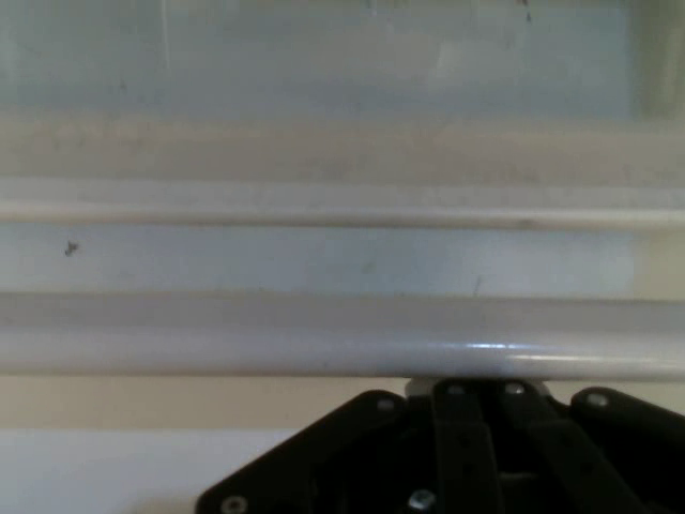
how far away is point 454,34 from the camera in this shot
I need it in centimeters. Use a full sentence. The distance between the lens and point 454,34 is 32.9 centimeters.
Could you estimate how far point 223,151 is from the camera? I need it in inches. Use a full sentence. The depth of point 223,151 is 12.2 inches.
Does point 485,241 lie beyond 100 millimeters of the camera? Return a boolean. True
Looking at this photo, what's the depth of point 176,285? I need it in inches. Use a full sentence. The range from the camera to point 176,285 is 11.5 inches.
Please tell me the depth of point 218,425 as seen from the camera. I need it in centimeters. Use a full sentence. From the viewpoint of this photo, point 218,425 is 27.3 centimeters away.
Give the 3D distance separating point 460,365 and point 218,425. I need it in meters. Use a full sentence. In the real scene, point 460,365 and point 218,425 are separated by 0.158 meters, point to point.
